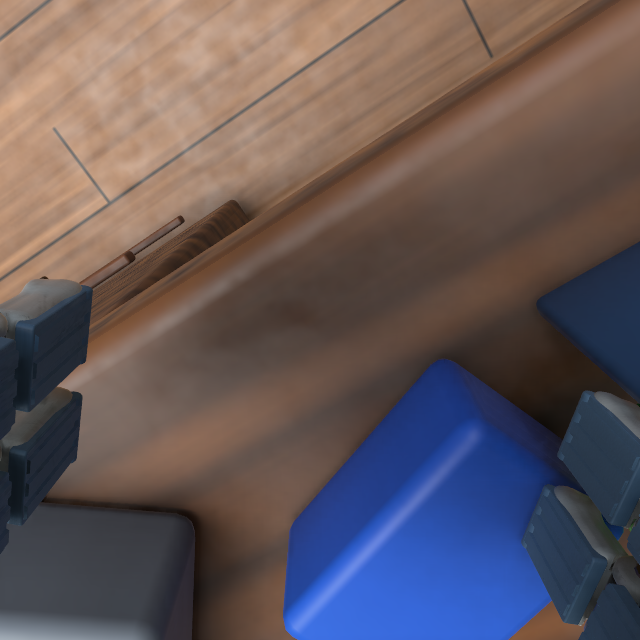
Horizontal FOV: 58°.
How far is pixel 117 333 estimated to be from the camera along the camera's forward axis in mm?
196

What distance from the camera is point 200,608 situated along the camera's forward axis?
231 mm

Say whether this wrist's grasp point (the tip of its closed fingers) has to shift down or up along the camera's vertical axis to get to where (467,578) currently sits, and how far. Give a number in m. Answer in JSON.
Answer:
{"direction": "down", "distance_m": 0.047}

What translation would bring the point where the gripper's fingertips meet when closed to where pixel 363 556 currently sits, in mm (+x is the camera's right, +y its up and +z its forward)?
(11, -40, 15)

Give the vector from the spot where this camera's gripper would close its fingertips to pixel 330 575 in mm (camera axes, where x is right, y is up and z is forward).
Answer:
(2, -47, 19)

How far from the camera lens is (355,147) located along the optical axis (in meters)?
0.921

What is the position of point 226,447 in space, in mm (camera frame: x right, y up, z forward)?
(-33, -46, 206)

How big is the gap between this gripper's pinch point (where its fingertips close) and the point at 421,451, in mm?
33

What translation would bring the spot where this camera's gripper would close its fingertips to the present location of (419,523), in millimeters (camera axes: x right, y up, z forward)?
(26, -29, 10)

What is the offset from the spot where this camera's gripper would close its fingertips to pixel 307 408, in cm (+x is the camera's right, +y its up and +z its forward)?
(-0.5, -0.5, 5.5)

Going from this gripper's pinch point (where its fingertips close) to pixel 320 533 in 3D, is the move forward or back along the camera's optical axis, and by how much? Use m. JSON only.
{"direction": "forward", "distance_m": 0.039}

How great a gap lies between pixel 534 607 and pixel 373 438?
0.067m

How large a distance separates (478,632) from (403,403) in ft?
0.230

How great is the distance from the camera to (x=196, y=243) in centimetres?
62.9

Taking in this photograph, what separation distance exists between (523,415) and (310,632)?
0.309ft

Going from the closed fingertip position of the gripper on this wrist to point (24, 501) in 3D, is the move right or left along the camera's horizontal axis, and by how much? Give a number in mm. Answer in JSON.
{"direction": "left", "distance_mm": 63}

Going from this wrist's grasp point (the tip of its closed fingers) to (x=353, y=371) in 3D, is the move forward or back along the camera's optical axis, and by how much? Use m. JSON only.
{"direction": "forward", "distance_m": 0.050}

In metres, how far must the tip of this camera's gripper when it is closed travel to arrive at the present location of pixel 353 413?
0.057

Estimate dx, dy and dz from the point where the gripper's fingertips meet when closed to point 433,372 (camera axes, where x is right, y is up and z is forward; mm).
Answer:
(35, 9, 38)

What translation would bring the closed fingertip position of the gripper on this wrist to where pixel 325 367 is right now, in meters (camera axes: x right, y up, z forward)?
(0.001, 0.010, 0.050)
